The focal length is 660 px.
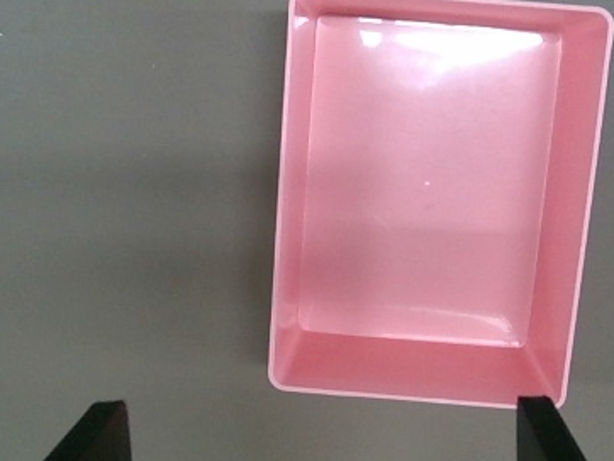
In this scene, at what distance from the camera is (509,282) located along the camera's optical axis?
0.608 meters

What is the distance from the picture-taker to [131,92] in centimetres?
60.7

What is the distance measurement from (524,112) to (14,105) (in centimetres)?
46.9

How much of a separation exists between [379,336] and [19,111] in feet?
1.301

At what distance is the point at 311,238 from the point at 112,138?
205mm

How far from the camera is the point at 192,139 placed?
0.610m

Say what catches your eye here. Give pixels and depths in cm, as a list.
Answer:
- empty pink bin (423,185): 59.6 cm

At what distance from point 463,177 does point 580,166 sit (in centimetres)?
11.3

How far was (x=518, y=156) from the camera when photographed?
1.901 ft

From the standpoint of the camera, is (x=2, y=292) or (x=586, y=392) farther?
(x=2, y=292)

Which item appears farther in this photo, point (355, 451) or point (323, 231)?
point (355, 451)

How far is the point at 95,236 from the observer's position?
0.643m

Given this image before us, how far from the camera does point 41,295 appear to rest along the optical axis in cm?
66.4

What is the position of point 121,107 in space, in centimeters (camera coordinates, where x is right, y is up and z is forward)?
(-16.9, 11.4, 61.1)

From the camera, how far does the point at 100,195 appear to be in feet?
2.077

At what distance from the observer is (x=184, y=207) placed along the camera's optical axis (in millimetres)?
626

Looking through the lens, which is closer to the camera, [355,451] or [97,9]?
[97,9]

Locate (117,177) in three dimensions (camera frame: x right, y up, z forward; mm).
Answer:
(-175, 51, 627)
